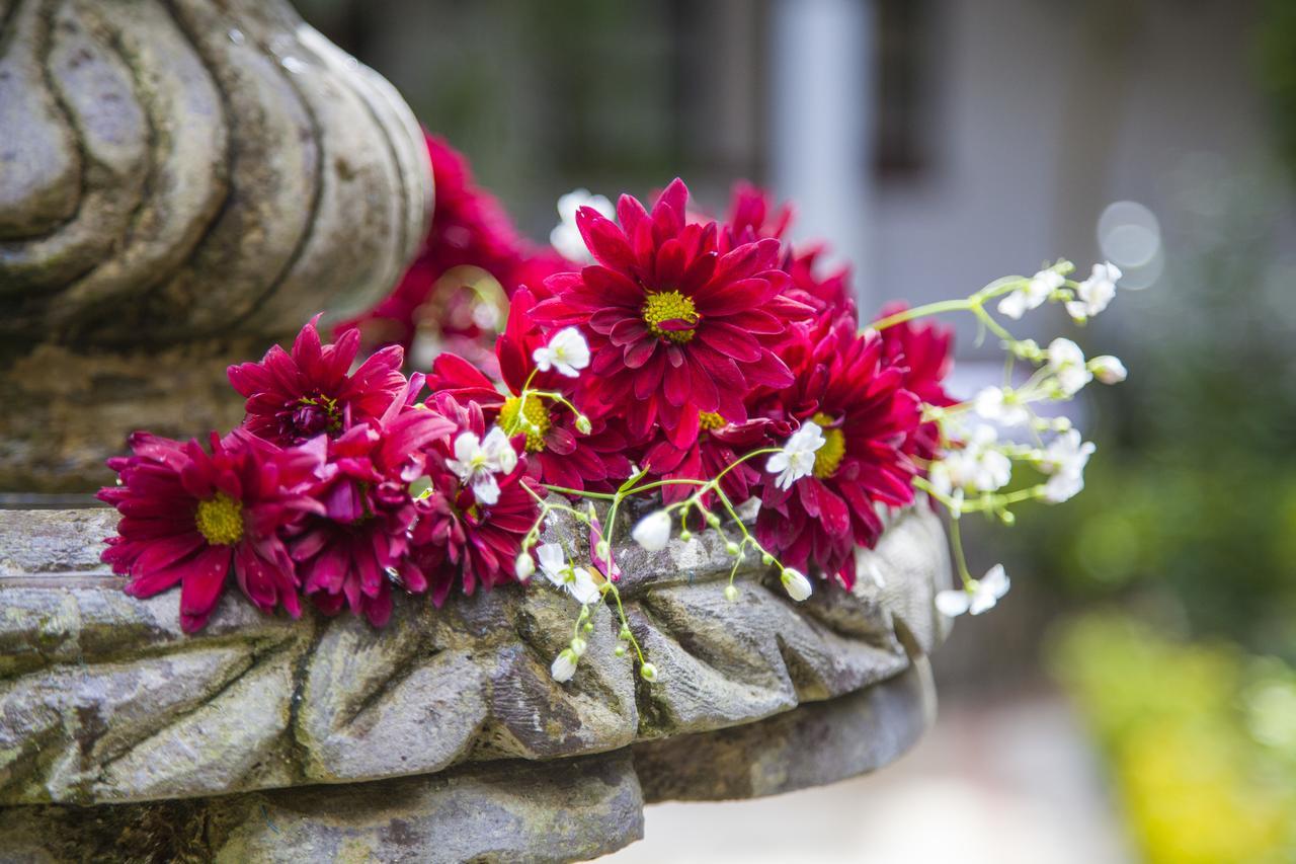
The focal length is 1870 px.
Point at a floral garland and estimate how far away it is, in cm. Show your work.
Pixel: (605, 420)
Endpoints: (107, 490), (1111, 359)
Span in pixels = √((1111 − 107)² + (490 − 359)²) = 1013 px
Real span ≈ 24.5 cm
Distance = focal length × real span ÷ span in pixels = 1870 × 24.5 ÷ 1013 = 45.2 cm
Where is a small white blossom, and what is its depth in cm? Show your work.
Pixel: (482, 462)
Endpoints: (481, 502), (491, 427)
Span in pixels = √((491 − 481)² + (502 − 427)²) = 76 px
Real span ≈ 1.8 cm
Distance = focal length × real span ÷ span in pixels = 1870 × 1.8 ÷ 76 = 44.3 cm
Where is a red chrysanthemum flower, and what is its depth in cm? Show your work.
Pixel: (845, 452)
Endpoints: (824, 571), (853, 322)
Span in pixels = √((853 − 824)² + (571 − 322)²) = 251 px
Real span ≈ 6.3 cm
Distance = focal length × real span ÷ span in pixels = 1870 × 6.3 ÷ 251 = 46.9 cm
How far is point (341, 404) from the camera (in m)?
0.449
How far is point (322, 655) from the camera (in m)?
0.433
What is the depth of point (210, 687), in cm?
42.7
